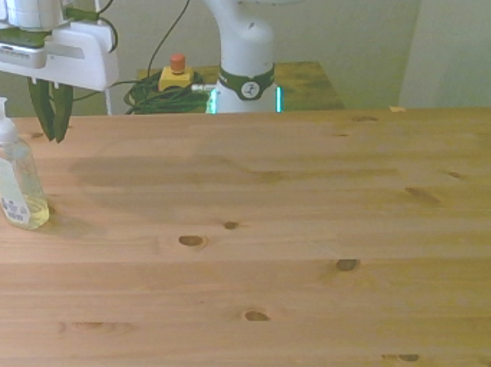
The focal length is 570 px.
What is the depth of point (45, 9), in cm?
66.5
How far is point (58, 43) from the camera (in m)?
0.700
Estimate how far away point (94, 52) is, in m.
0.678
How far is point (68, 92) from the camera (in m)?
0.758
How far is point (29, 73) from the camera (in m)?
0.752
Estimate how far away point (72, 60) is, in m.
0.700
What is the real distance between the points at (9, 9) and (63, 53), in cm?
8.2
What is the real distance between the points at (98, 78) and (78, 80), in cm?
3.2
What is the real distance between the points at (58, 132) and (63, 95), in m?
0.059
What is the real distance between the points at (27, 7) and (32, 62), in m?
0.088
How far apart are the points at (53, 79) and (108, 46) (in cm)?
9.9
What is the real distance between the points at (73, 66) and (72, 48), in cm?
2.3
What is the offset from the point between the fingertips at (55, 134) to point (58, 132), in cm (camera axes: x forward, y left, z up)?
-2.0, -0.8, 0.1
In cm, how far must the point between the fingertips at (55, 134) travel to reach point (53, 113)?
4.3
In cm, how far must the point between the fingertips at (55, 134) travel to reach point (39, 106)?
4.8
